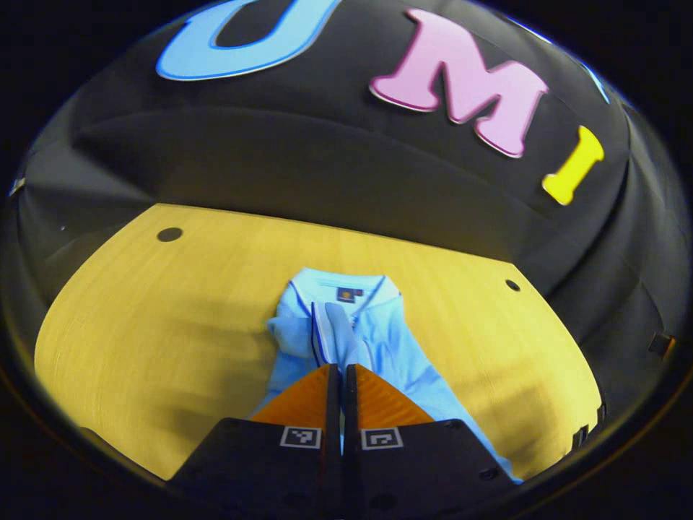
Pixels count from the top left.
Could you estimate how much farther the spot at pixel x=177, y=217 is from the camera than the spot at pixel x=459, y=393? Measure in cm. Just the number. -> 18.4
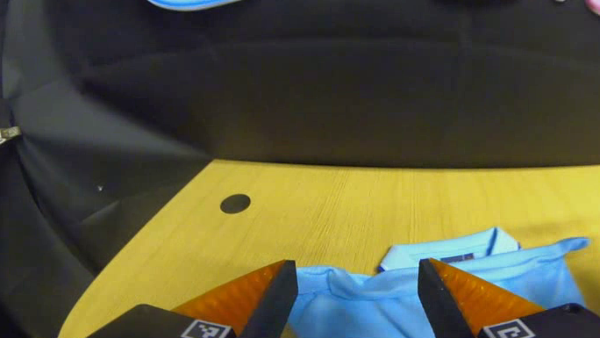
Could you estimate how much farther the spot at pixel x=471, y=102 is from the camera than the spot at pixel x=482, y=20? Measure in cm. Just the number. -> 8.6
